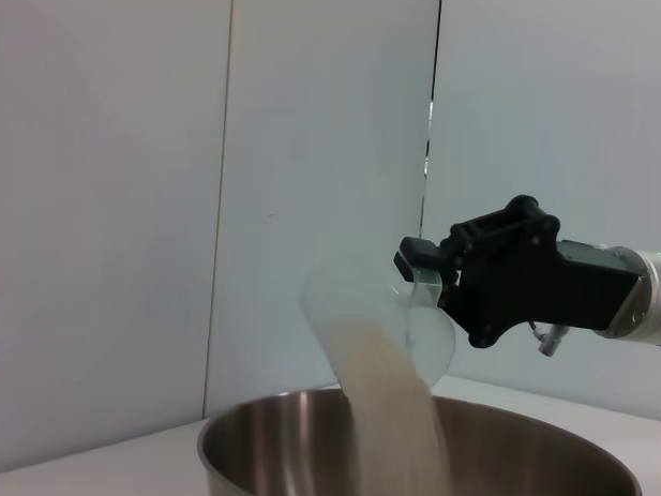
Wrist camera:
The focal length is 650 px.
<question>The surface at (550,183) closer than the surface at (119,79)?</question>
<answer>no</answer>
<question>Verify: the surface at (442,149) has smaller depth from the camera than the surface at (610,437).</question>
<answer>no</answer>
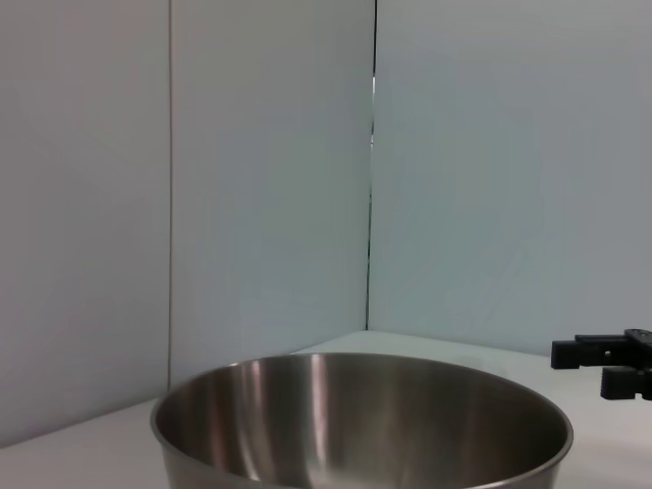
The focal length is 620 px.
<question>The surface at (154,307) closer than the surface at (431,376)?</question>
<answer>no</answer>
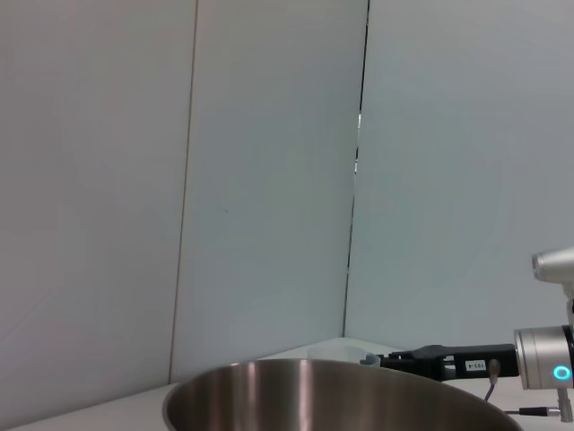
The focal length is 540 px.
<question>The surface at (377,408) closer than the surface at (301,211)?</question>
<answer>yes</answer>
